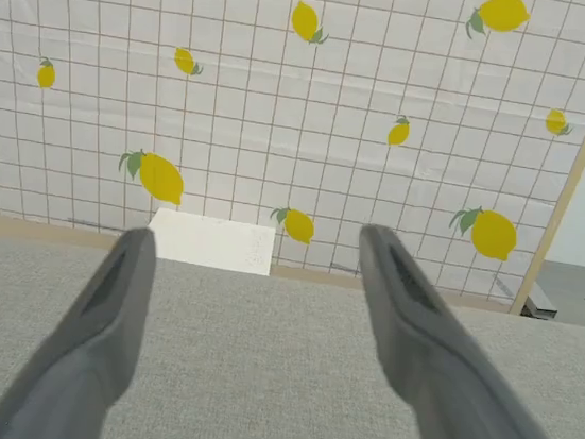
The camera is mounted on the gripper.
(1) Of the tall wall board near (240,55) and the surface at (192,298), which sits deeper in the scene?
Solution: the tall wall board near (240,55)
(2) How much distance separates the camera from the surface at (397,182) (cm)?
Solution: 90.9 centimetres
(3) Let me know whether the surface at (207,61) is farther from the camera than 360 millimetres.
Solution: yep
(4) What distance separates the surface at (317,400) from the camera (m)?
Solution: 0.318 metres
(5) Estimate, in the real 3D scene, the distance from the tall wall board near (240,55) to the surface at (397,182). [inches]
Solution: 13.3 inches
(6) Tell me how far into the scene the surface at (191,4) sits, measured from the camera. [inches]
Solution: 30.6 inches
